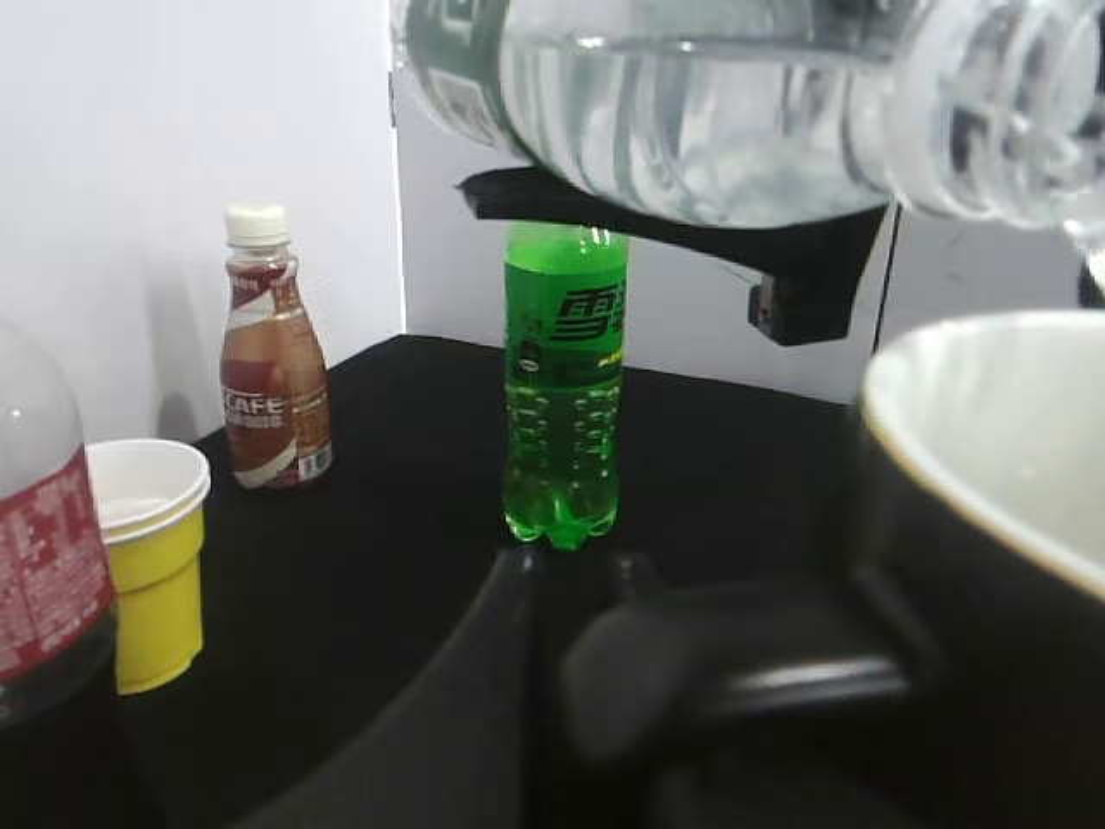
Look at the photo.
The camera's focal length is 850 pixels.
Camera-wise, the yellow cup or the brown coffee bottle located at 273,363, which is closer?
Should be the yellow cup.
What's the overall length of the brown coffee bottle located at 273,363? A rough figure will do.
I'd put the brown coffee bottle located at 273,363 at 160 mm.
What's the depth of the green bottle located at 565,382 in this frame? A rough figure will do.
Looks like 419 mm.
